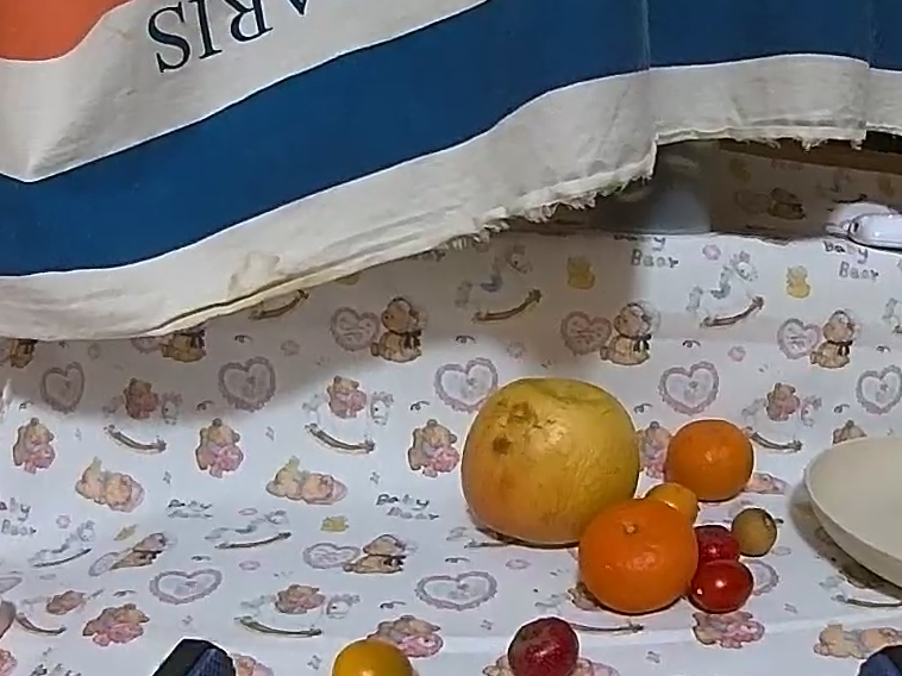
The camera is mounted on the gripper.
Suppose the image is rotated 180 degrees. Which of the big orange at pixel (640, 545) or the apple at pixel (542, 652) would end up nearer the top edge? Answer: The apple
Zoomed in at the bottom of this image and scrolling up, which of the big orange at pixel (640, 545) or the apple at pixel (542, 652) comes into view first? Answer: The apple
